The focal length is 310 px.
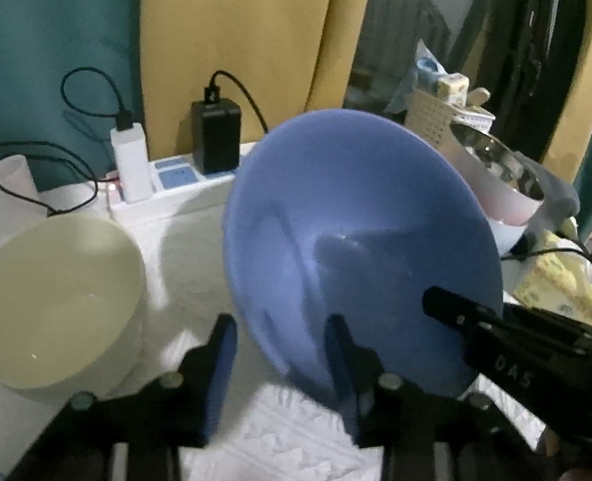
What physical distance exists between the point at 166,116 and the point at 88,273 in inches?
7.12

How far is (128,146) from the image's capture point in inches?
8.06

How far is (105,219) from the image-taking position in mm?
157

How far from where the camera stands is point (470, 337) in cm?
11.0

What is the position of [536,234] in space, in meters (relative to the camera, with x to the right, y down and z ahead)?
(0.281, -0.009, 0.274)

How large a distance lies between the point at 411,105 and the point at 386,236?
10.15 inches

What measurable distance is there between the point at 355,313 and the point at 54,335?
0.209m

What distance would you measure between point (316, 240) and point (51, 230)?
18.3 cm

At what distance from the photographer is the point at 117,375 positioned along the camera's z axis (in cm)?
12.3

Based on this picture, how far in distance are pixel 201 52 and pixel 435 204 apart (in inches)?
9.56

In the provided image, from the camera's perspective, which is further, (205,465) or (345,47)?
(345,47)

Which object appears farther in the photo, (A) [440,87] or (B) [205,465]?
(A) [440,87]

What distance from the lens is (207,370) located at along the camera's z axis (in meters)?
0.082

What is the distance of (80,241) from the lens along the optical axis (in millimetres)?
161

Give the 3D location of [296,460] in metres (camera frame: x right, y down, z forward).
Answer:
(0.002, 0.120, 0.135)

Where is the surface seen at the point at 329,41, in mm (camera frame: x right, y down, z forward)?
(39, -216, 280)

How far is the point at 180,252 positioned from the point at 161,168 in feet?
0.331

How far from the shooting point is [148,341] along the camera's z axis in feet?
0.572

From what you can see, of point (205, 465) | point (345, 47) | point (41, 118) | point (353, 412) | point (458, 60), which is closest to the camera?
point (353, 412)

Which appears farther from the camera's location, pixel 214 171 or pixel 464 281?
pixel 214 171

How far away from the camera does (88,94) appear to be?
22.8cm

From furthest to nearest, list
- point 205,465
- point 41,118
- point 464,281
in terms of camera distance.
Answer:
point 41,118, point 464,281, point 205,465

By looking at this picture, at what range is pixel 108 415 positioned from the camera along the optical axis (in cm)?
6.3
